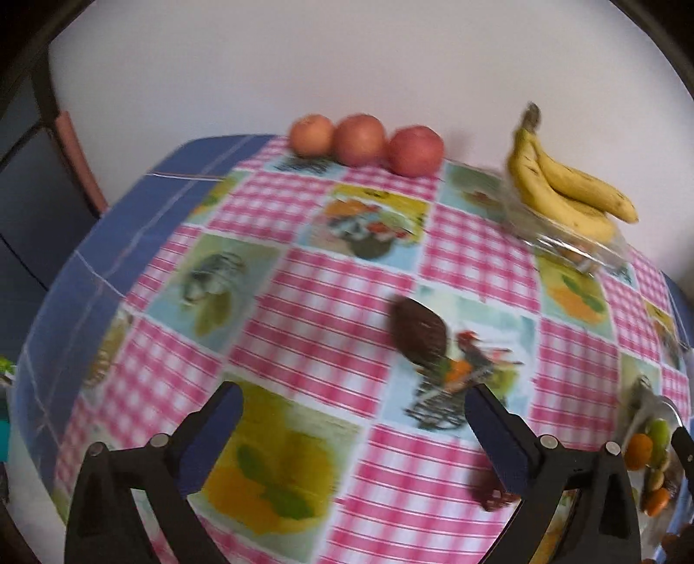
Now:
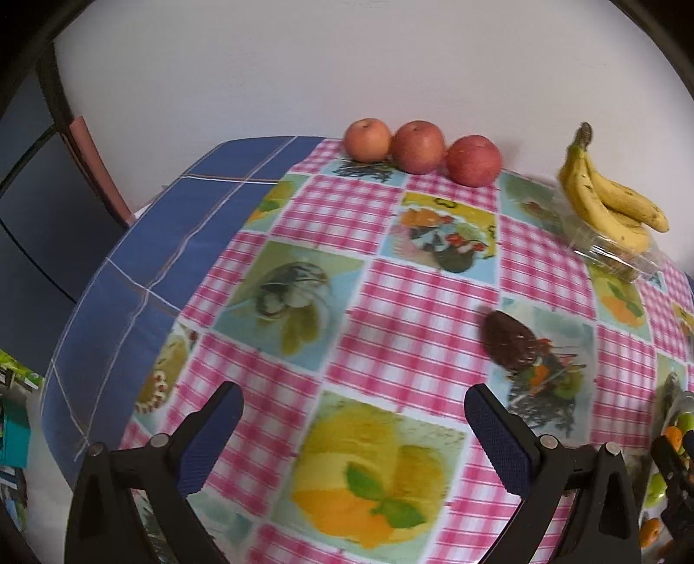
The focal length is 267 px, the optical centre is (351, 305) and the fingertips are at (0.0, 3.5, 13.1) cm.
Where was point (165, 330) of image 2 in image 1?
[111, 314]
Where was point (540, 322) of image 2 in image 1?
[464, 313]
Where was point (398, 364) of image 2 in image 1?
[296, 350]
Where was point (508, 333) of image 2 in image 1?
[411, 321]
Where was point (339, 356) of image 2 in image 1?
[243, 340]
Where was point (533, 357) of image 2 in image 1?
[440, 348]
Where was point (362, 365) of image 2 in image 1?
[262, 349]
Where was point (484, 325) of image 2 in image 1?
[392, 313]
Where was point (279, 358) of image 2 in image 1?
[193, 340]
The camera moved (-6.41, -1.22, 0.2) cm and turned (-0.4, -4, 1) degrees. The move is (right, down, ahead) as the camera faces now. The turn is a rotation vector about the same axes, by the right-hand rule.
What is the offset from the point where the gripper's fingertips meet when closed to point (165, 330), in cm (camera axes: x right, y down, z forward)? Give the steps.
Same point in image 1: (111, 314)
Lens distortion: too large to triangulate
Depth ≈ 23.2 cm
Right of the camera ≈ -19.7 cm
Down from the camera ≈ 2.7 cm
Offset = (right, down, depth) − fingertips = (-19.7, 2.7, 23.2) − (0.0, 3.5, 13.1) = (-19.7, -0.8, 10.1) cm
If I closed now, would that point be between the fingertips? no
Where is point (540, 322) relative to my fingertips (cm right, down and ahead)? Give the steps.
Same point in image 1: (464, 313)
Lens distortion: too large to triangulate
Depth ≈ 19.8 cm
Right of the camera ≈ 17.3 cm
Down from the camera ≈ 1.6 cm
Offset = (right, down, depth) − fingertips = (17.3, 1.6, 19.8) − (0.0, 3.5, 13.1) = (17.3, -1.9, 6.7) cm
If I closed now, would that point be between the fingertips? no
